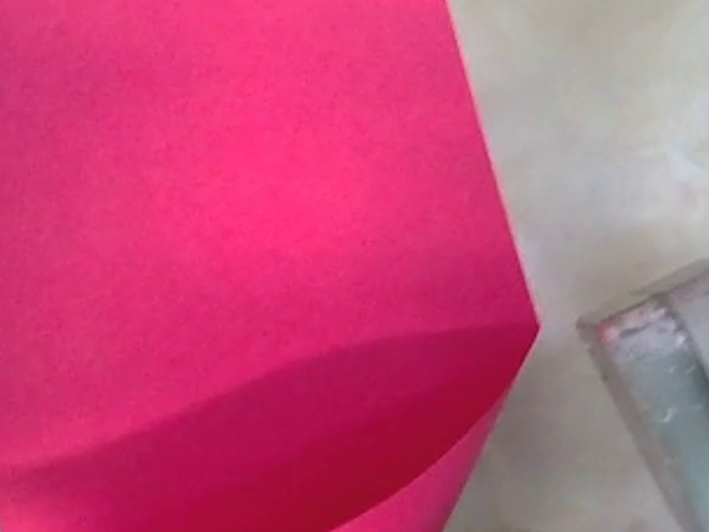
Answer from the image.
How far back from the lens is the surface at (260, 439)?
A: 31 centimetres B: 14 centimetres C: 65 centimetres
B
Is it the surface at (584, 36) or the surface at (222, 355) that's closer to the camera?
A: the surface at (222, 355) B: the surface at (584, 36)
A
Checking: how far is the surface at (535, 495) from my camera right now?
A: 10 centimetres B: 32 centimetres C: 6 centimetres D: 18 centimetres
D
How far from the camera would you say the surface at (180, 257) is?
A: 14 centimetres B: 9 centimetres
A
